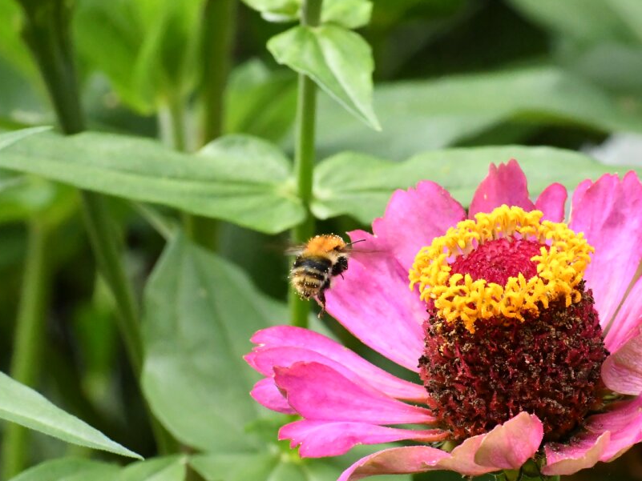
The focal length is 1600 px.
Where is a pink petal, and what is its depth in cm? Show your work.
Position in the image: (386, 273)
Edge pixels: (369, 345), (423, 182)
Size in pixels = sqrt((423 - 369)^2 + (345 - 182)^2) = 172 px
Physical size ≈ 2.7 cm
Depth = focal length * physical size / size in pixels = 1600 * 2.7 / 172 = 25.1 cm
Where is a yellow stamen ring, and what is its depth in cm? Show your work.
Position in the image: (517, 288)
Edge pixels: (409, 283), (592, 251)
Size in pixels = sqrt((592 - 409)^2 + (283 - 251)^2) = 186 px
Physical size ≈ 2.7 cm
Depth = focal length * physical size / size in pixels = 1600 * 2.7 / 186 = 23.2 cm
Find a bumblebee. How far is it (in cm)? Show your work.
Position in the image: (318, 266)
Edge pixels: (300, 297), (337, 235)
Size in pixels = sqrt((337 - 300)^2 + (297 - 235)^2) = 72 px
Physical size ≈ 1.1 cm
Depth = focal length * physical size / size in pixels = 1600 * 1.1 / 72 = 24.4 cm
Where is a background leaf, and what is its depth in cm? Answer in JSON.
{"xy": [155, 171], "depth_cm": 26.9}
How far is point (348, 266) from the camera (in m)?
0.25
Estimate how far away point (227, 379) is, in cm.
28.6
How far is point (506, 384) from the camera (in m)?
0.23
